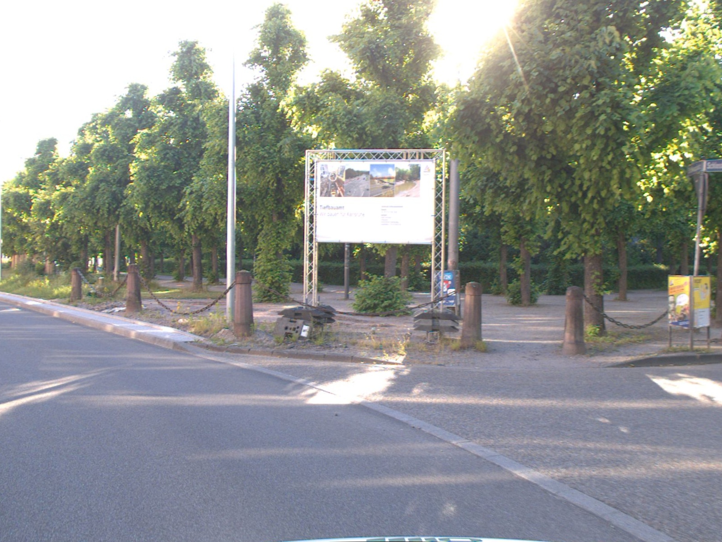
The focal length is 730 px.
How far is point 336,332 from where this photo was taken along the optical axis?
1497cm

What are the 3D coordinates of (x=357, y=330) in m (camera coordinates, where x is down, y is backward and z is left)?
(1.21, -15.57, 0.08)

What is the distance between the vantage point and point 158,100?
1254 inches

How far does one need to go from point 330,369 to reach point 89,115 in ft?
121

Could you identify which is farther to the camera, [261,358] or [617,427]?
[261,358]

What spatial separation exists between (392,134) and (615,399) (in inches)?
455

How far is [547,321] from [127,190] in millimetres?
24077

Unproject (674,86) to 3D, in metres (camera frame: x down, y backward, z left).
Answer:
(-3.31, -13.50, -5.90)

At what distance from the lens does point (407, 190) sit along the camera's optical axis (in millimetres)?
14065

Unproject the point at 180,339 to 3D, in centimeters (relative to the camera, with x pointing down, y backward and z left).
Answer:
(124, -1395, 341)

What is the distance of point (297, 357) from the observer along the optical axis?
12.2 meters

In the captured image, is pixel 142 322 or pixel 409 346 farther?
pixel 142 322

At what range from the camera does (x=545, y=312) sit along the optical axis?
69.0 feet

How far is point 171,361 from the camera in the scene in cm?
1204

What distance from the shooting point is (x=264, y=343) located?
43.8 feet

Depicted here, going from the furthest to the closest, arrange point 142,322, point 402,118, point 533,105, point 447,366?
point 402,118 > point 142,322 > point 533,105 > point 447,366

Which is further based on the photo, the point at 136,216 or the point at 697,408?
the point at 136,216

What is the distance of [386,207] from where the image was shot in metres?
14.2

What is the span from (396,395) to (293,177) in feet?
58.1

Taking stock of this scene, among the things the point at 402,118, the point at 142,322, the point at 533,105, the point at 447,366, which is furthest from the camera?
the point at 402,118

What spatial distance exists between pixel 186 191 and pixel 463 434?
83.5 feet

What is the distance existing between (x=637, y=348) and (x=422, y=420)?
7.69 m

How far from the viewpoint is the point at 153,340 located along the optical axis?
14.8 m
